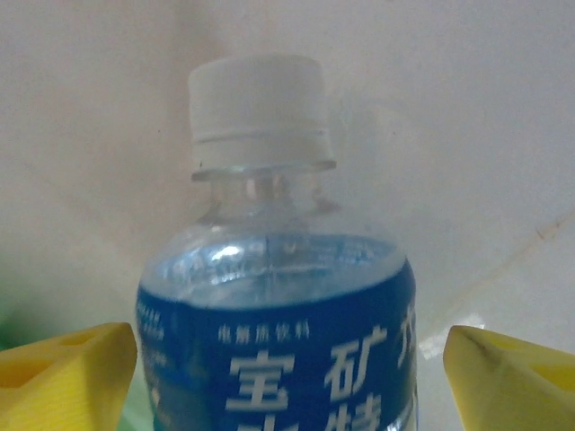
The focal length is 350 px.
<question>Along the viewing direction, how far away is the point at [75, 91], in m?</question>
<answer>The range from the camera to the point at [75, 91] is 0.115 metres.</answer>
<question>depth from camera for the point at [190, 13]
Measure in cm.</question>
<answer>The distance from the camera to the point at [190, 13] is 10.6 centimetres.</answer>
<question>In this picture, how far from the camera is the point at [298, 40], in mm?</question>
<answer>The point at [298, 40] has a depth from the camera of 104 millimetres.</answer>
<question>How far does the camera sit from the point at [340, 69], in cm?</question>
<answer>The depth of the point at [340, 69] is 10.5 centimetres.</answer>
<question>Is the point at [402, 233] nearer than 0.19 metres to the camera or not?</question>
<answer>Yes.</answer>
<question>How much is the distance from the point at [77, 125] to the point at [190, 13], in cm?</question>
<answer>Between the point at [77, 125] and the point at [190, 13], the distance is 5.2 centimetres.</answer>
